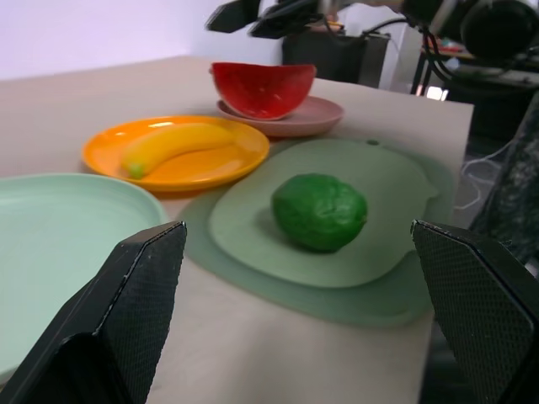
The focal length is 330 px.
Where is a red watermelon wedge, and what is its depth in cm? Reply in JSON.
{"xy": [263, 93], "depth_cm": 48.8}
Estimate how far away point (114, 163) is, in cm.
33.7
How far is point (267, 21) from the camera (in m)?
0.35
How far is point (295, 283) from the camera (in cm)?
21.5
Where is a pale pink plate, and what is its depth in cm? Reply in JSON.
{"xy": [309, 124], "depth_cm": 42.1}
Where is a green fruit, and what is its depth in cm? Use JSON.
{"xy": [318, 210], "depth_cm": 21.8}
